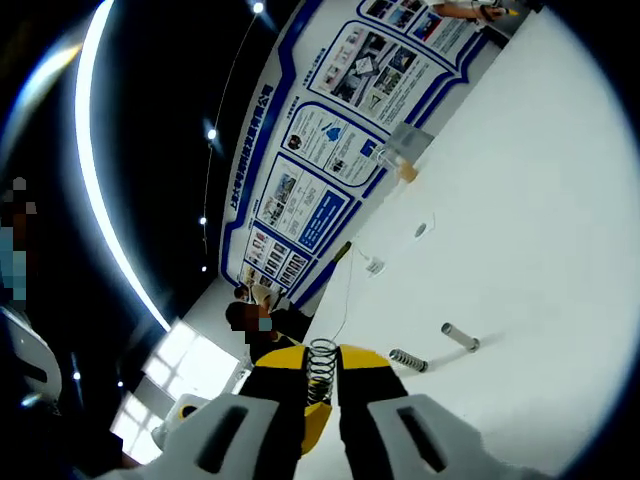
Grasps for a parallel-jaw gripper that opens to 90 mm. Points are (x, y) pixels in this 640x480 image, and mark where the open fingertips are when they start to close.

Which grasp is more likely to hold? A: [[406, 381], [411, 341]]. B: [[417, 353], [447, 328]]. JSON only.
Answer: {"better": "A", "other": "misses"}

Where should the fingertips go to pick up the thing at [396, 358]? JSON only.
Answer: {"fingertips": [[402, 373], [416, 347]]}

